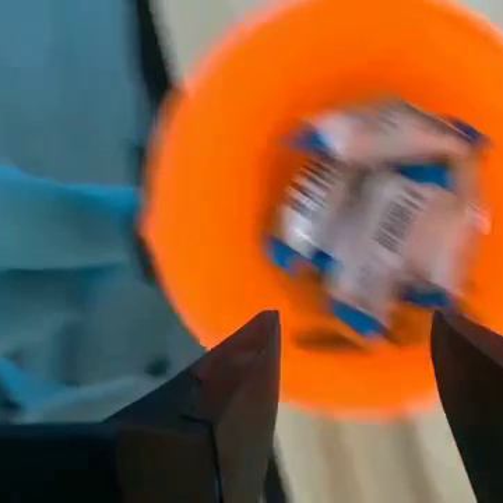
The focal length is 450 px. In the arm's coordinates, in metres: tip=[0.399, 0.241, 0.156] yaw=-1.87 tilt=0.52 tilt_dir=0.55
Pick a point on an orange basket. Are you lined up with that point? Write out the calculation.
Orange basket: at (214, 168)
Where the gripper would land: (450, 278)
Offset right in the picture ≈ -0.087 m
Offset up in the picture ≈ 0.052 m
Picture right, in the arm's axes = (cos(yaw), sin(yaw)) = (cos(-1.87), sin(-1.87)) = (-0.295, -0.956)
Picture up, in the arm's axes = (-sin(yaw), cos(yaw)) = (0.956, -0.295)
Move = offset right * picture right + offset up * picture up = -0.087 * (-0.295, -0.956) + 0.052 * (0.956, -0.295) = (0.075, 0.068) m
Target = tip + move = (0.399, 0.241) + (0.075, 0.068) = (0.474, 0.309) m
Length of the move = sqrt(0.075^2 + 0.068^2) = 0.101 m
Lined up (within 0.02 m)? 0.101 >= 0.02, so no
